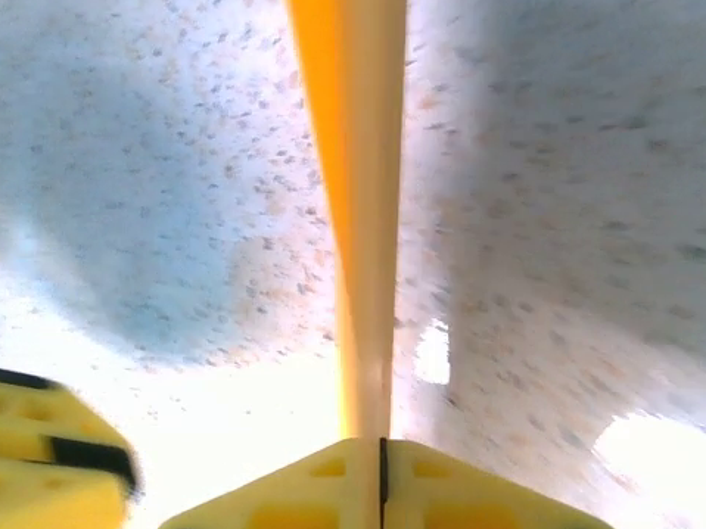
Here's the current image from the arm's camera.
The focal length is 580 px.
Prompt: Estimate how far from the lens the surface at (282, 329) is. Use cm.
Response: 17.4cm

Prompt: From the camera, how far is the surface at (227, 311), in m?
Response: 0.187m

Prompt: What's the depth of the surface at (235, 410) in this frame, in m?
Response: 0.196m

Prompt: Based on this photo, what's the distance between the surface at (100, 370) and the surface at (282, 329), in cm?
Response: 11.2cm

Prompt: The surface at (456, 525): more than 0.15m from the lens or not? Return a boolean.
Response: false

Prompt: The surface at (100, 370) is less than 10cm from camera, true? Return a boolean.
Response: false

